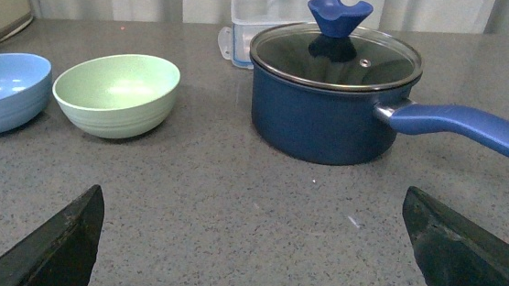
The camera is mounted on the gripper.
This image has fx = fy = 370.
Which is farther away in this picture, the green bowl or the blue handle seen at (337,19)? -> The green bowl.
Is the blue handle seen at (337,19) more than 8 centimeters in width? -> No.
